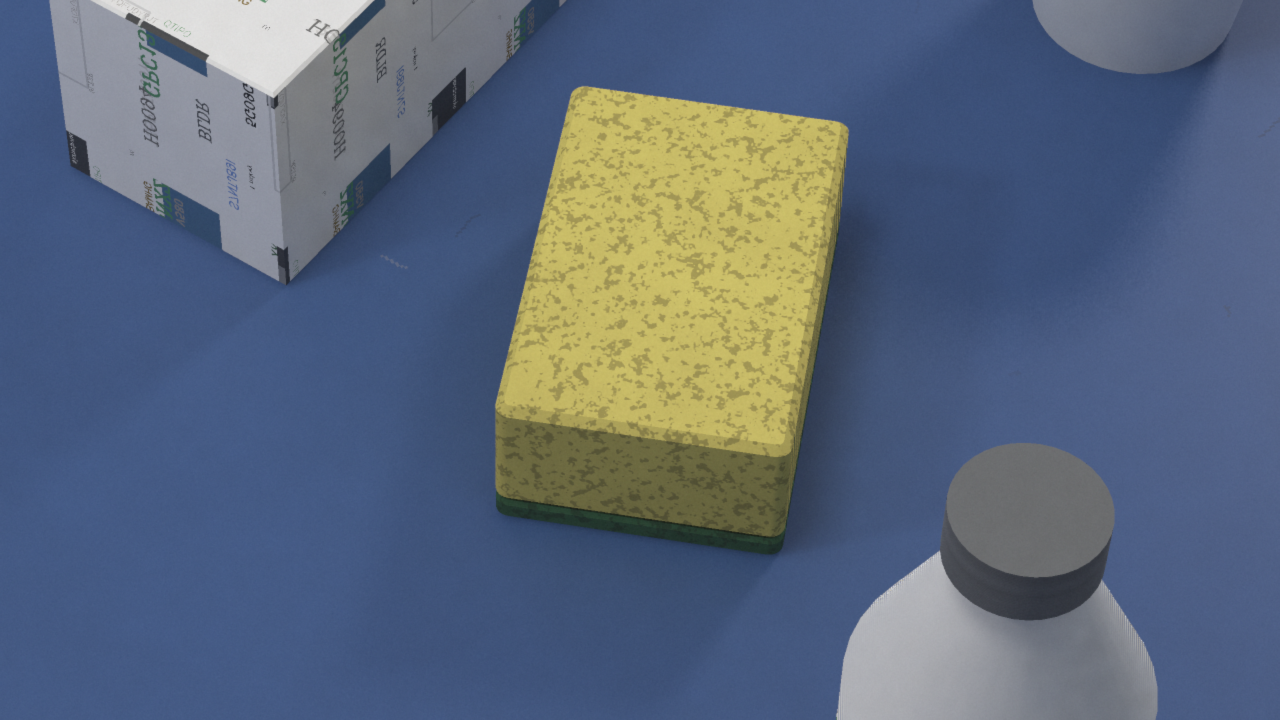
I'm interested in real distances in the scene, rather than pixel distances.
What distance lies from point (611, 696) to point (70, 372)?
0.525ft

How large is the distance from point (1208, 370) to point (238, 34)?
0.249 meters

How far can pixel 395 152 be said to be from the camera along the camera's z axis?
3.182 feet

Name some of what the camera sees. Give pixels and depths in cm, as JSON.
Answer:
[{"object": "sponge", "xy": [671, 321], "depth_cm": 89.6}]

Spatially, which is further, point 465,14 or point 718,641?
point 465,14

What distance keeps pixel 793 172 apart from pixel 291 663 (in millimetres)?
169

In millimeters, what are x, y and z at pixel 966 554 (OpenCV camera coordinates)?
(58, 34, 682)

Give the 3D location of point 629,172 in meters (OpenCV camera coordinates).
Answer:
(-0.003, -0.045, 0.925)

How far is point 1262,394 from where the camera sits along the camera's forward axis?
3.081 feet

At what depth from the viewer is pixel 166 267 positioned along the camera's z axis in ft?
3.134

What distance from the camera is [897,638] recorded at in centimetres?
71.3

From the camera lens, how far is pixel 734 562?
903mm

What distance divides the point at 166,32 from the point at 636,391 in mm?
142

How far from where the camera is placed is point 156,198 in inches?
37.81

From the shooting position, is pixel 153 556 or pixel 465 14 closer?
pixel 153 556

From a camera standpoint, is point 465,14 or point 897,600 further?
point 465,14

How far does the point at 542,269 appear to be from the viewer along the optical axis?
905mm

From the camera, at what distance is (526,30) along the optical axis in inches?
39.51
